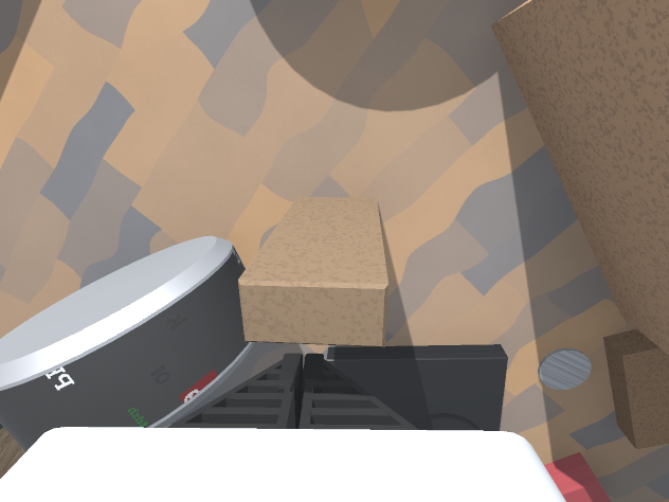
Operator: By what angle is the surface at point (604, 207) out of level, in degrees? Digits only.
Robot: 90
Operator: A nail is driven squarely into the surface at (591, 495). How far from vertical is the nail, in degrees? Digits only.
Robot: 0
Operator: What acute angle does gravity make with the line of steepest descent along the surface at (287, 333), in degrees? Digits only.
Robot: 90
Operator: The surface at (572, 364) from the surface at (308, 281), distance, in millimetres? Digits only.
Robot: 153
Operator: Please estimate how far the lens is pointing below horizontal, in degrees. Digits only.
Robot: 68
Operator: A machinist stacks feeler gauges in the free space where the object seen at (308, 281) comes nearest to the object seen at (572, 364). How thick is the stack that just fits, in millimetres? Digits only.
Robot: 99
